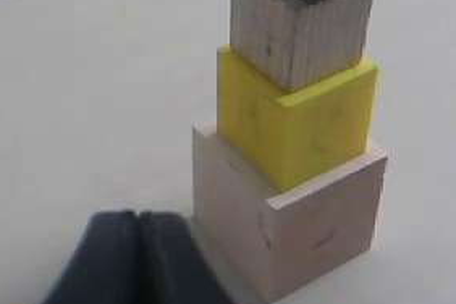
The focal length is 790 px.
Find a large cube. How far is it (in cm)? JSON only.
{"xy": [288, 211], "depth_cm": 38.7}
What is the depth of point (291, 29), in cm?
34.3
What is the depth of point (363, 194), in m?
0.42
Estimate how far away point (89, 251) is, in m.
0.10
